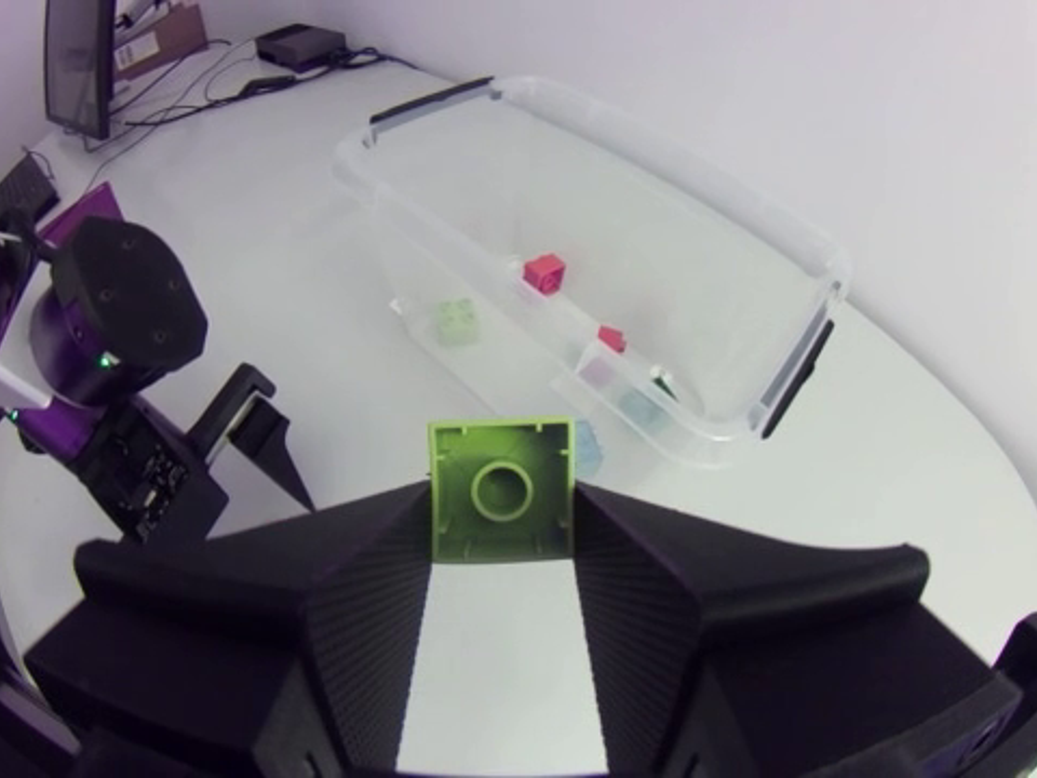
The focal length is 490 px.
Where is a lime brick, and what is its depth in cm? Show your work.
Position in the image: (502, 480)
Opposite edges: (500, 421), (505, 559)
Span in pixels = √((505 - 500)² + (559 - 421)²) = 138 px
True span ≈ 2.9 cm
Distance = focal length × true span / span in pixels = 490 × 2.9 / 138 = 10.3 cm
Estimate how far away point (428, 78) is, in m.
0.744
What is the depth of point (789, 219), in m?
0.257
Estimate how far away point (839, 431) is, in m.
0.372
